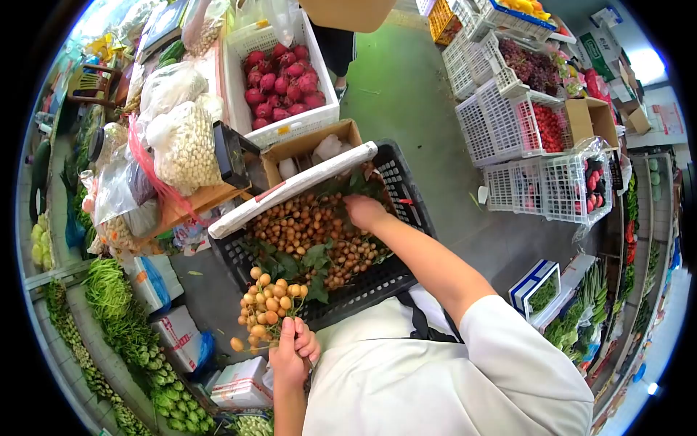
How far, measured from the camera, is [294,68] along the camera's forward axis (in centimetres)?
79.0

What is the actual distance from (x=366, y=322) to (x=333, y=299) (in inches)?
8.36

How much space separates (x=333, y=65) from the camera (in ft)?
3.123

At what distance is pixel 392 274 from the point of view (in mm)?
586

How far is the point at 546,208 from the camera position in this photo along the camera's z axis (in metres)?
0.892

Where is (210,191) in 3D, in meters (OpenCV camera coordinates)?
(-0.402, -0.077, 0.517)

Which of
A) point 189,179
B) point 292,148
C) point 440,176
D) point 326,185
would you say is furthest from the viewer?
point 440,176

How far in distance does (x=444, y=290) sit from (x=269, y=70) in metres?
1.092

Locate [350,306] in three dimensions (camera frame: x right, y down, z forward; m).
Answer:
(-0.014, 0.215, 0.518)

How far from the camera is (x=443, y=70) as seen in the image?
1.392 m

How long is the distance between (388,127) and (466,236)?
98.6cm

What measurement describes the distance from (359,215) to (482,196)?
126.3 cm

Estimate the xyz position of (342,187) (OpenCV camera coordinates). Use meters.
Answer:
(-0.043, -0.095, 0.677)

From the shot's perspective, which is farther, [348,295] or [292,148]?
[292,148]

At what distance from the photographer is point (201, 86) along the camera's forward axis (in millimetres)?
502

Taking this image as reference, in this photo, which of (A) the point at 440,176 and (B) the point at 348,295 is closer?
(B) the point at 348,295

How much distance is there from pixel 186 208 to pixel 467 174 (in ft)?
5.378

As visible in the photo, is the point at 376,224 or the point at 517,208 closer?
the point at 376,224

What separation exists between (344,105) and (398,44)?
74.9 centimetres

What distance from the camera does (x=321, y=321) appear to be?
1.682 feet

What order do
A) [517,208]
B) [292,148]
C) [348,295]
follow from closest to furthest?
1. [348,295]
2. [292,148]
3. [517,208]

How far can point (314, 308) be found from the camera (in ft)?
1.924

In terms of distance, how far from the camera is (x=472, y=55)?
3.399 feet
